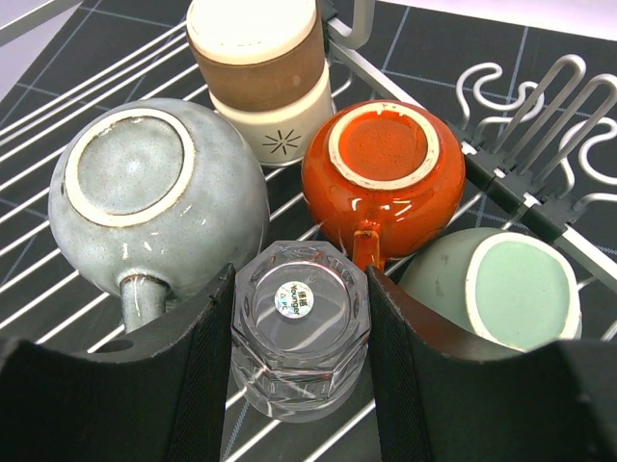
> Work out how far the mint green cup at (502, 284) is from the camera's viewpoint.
Approximately 14.2 cm.
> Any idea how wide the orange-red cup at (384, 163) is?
About 7.7 cm, judging by the image.
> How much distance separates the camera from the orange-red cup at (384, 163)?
Close to 17.2 cm.
